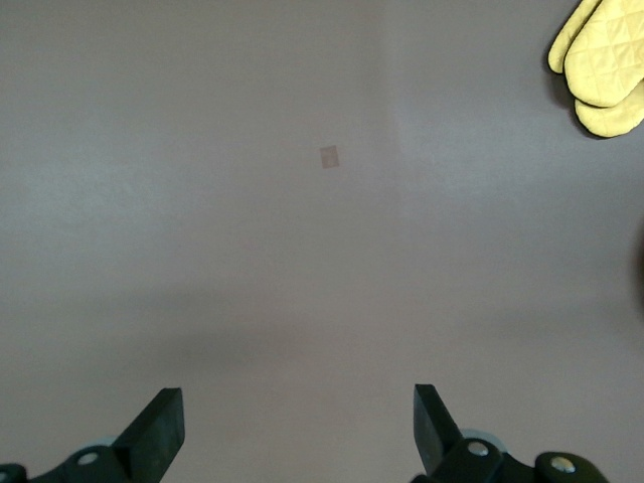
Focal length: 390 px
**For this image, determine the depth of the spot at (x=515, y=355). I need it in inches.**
Looks like 22.5 in.

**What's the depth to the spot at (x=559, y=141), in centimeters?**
Looks like 54.7 cm.

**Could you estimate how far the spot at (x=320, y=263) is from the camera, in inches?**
Somewhere near 22.0 in.

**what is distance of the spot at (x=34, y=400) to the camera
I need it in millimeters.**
That's 580 mm.

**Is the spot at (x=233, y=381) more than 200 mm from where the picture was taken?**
yes

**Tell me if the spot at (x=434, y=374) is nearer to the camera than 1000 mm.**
yes

